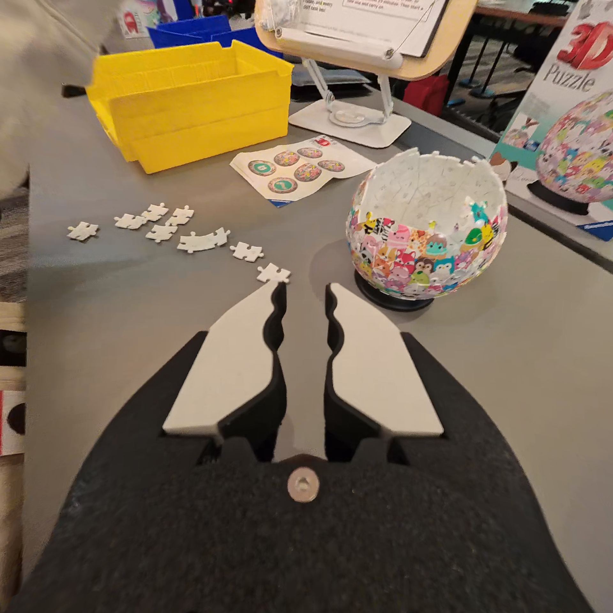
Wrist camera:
hey which is further back, the yellow bin at 199,106 or the puzzle box at 570,132
=> the yellow bin
the camera and point 41,425 less than 4 in apart? (yes/no)
=> no
How much depth separates the partly built puzzle ball at 427,229 from point 552,411?
=> around 1.2 in
Estimate how far the puzzle box at 570,132 lies from the yellow bin at 199,106 in the physical scene.
=> around 19.4 in
Judge whether point 270,41 lies more than 10 in away from the camera. (yes/no)
=> yes
